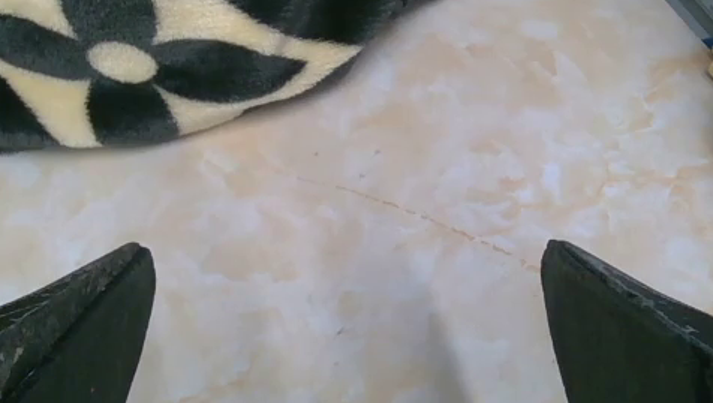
Please report the distance between the lens and the point at (504, 99). In inches, please. Roughly is fine.
11
Assess if the point at (234, 375) is at a larger distance from the camera than the point at (12, 339). Write 1 for yes and 0 for no.
1
What's the distance to the point at (484, 246) from the camera position? In inches, please. Roughly is fine.
9
For this image, determine the depth of the point at (646, 397). In inches, please. Roughly is fine.
4
camera to the point at (459, 188) distance pls
In inches, please. Roughly is fine.
10
Estimate the distance between the camera and the point at (44, 381). In inches, please. Roughly is fine.
4
Any idea how far the point at (646, 397) is from the point at (484, 246)? In inches, please. Roughly is fine.
5
